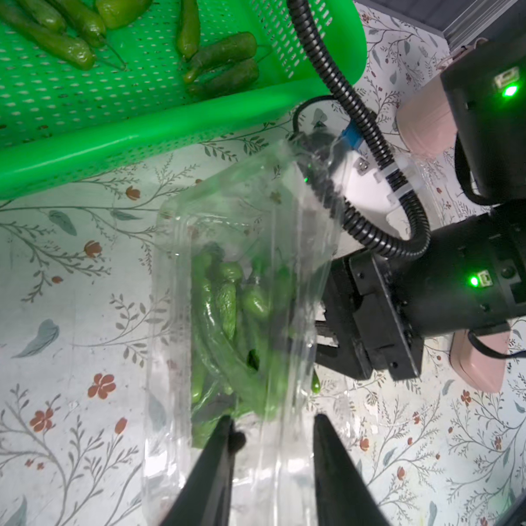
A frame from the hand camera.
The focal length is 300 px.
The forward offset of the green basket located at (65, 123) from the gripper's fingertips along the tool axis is 0.187m.
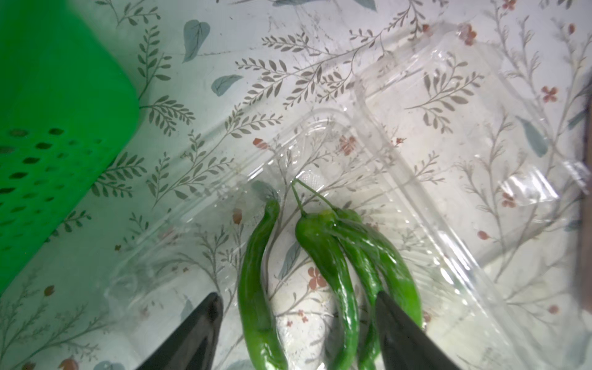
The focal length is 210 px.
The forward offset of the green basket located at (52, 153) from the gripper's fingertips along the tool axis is 0.028m.
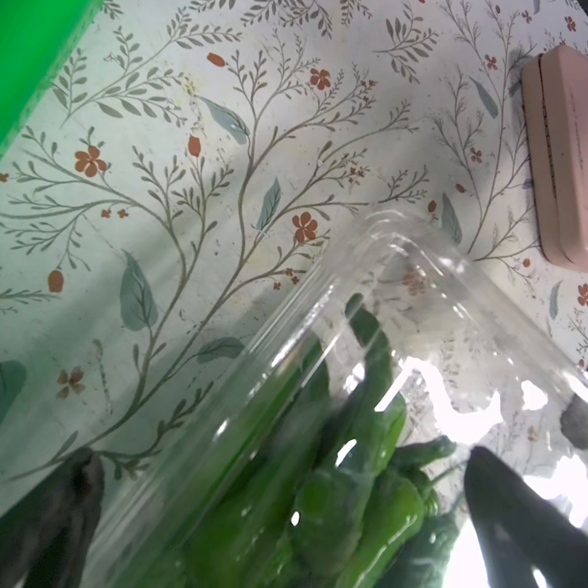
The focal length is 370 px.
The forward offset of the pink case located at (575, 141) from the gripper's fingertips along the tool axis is 0.209m.
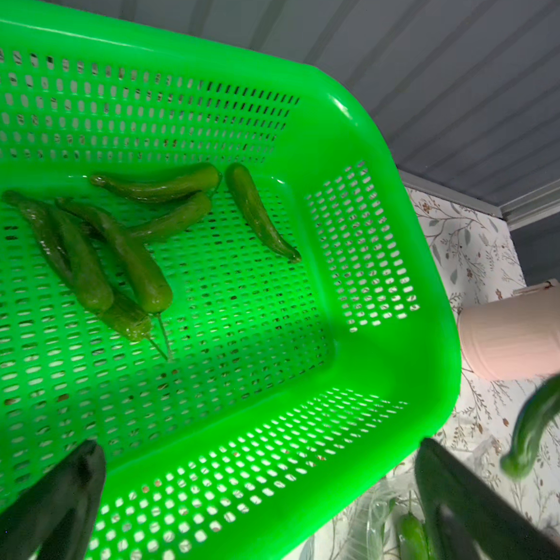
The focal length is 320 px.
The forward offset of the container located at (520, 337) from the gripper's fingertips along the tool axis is 0.223m.
